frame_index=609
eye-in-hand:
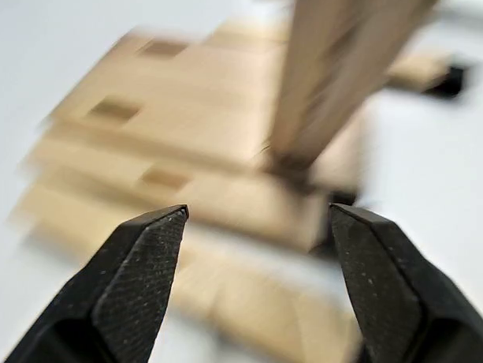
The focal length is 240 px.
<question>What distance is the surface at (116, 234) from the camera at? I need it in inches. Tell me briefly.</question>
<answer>3 inches or so.</answer>
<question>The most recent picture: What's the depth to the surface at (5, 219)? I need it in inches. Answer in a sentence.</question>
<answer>The camera is 7 inches from the surface at (5, 219).</answer>
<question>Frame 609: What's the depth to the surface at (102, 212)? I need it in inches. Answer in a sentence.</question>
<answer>I'd estimate 6 inches.</answer>
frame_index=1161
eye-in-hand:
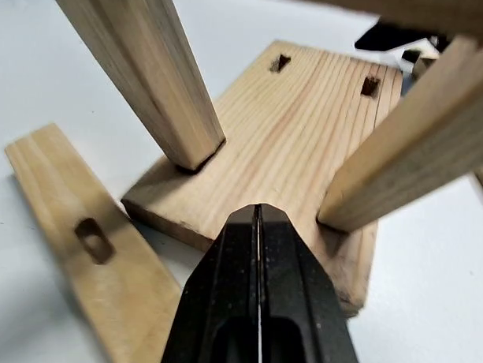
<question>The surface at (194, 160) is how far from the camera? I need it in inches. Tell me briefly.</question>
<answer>5 inches, roughly.</answer>
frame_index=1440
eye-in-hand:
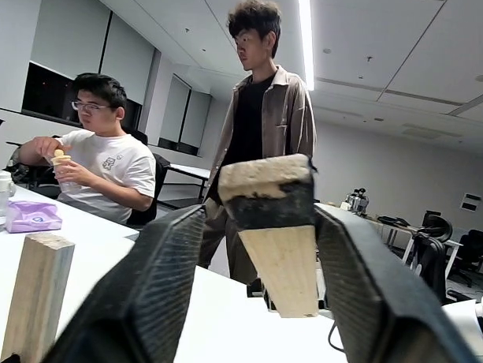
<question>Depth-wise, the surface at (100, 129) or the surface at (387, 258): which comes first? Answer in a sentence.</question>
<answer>The surface at (387, 258) is the nearer one.</answer>
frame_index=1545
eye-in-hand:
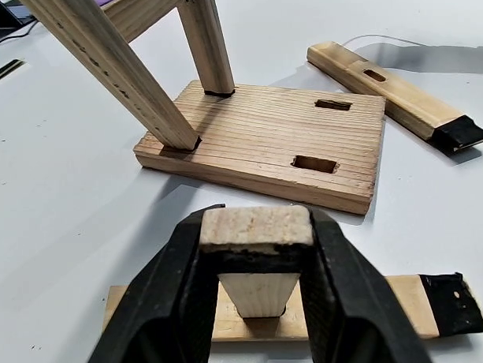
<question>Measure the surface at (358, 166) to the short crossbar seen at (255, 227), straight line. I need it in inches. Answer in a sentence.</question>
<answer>That's roughly 6 inches.</answer>
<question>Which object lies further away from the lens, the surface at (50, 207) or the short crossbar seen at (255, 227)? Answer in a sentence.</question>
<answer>The farther one is the surface at (50, 207).</answer>
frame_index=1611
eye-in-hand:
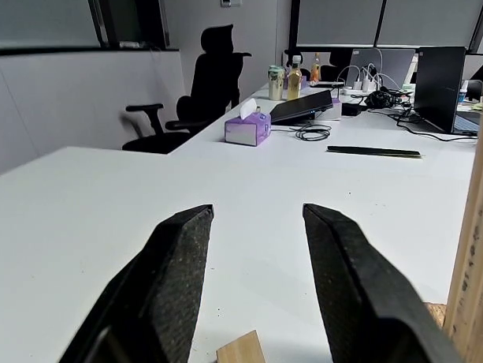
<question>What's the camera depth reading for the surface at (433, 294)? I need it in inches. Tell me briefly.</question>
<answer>9 inches from the camera.</answer>
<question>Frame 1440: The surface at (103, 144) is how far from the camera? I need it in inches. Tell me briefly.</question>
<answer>Approximately 44 inches.</answer>
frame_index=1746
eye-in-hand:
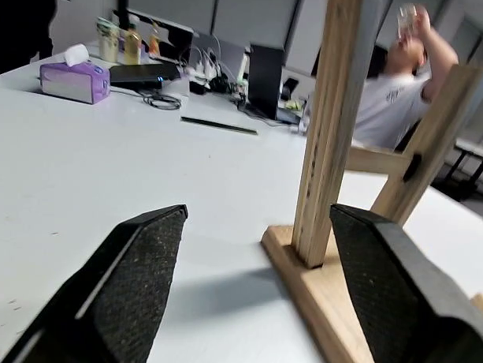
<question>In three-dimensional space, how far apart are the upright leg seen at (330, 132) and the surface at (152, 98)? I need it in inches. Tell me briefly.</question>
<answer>~26 inches</answer>
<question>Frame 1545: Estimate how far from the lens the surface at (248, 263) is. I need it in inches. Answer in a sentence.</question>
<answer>It's about 3 inches away.</answer>
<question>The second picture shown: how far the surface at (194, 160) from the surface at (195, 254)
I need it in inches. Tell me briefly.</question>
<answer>Just about 2 inches.</answer>
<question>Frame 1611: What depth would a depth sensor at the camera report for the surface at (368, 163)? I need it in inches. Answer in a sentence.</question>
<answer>It's 20 inches away.</answer>
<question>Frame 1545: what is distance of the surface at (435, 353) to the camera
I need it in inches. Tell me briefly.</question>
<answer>Roughly 5 inches.</answer>
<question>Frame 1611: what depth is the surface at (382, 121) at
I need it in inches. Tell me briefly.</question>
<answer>32 inches, roughly.</answer>
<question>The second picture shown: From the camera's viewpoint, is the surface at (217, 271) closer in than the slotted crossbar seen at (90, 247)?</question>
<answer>yes</answer>
